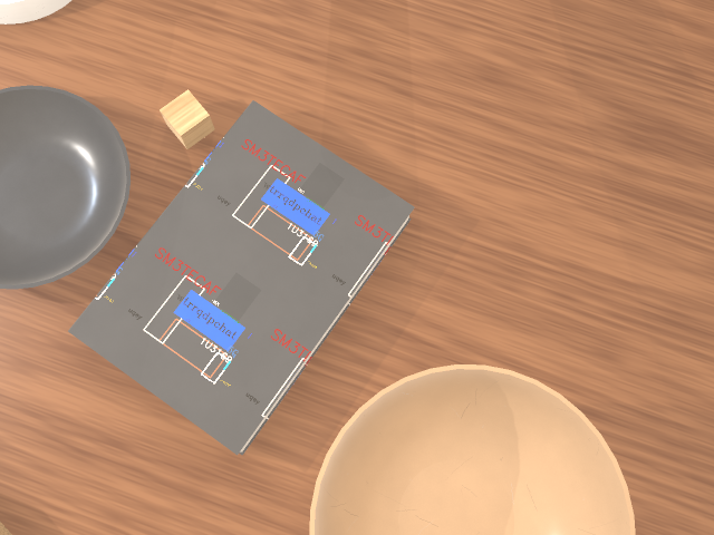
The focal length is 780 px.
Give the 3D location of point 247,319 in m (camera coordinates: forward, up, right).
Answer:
(0.544, -0.036, -0.077)

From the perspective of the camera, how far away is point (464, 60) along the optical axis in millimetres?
629

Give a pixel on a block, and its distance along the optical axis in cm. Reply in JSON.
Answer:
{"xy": [187, 119], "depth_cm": 58.2}

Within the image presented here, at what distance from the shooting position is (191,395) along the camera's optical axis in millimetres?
531

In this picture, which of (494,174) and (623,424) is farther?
(494,174)

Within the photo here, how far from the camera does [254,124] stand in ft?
1.90

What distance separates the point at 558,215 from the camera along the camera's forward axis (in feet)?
1.97

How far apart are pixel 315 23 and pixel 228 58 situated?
0.08 meters

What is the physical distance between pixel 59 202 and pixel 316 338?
8.79 inches

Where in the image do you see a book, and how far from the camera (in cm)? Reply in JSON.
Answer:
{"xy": [243, 276], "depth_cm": 55.2}

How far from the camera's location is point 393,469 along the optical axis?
0.54 m

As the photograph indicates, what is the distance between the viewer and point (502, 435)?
1.781ft

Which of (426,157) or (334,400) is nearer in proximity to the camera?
(334,400)

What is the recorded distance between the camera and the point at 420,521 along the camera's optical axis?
1.768 ft

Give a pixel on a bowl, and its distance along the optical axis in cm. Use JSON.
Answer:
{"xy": [20, 187], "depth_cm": 59.0}

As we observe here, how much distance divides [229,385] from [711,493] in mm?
347

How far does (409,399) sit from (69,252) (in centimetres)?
27.0

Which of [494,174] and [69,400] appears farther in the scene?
[494,174]

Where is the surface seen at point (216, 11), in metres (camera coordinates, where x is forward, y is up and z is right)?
(0.634, 0.208, -0.114)

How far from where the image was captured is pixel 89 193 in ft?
1.94
